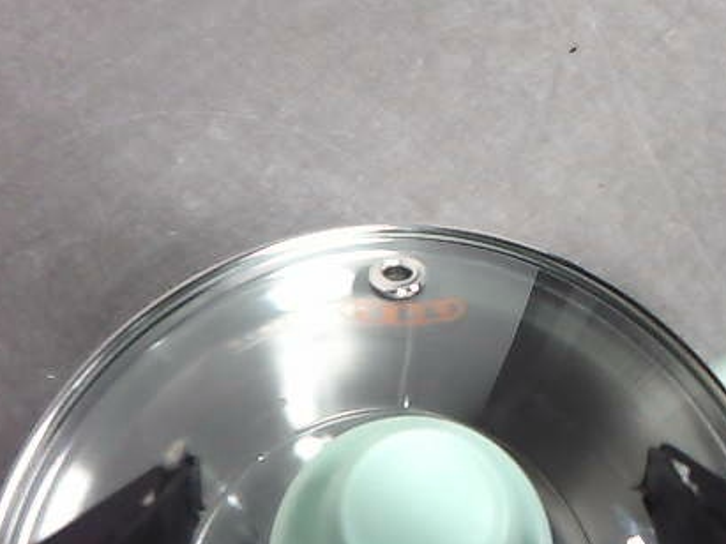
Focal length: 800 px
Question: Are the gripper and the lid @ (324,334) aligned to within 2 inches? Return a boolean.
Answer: true

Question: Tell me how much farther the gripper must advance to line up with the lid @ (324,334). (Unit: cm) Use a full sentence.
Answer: The remaining forward travel before the fingers are even with the lid @ (324,334) is 6.6 centimetres.

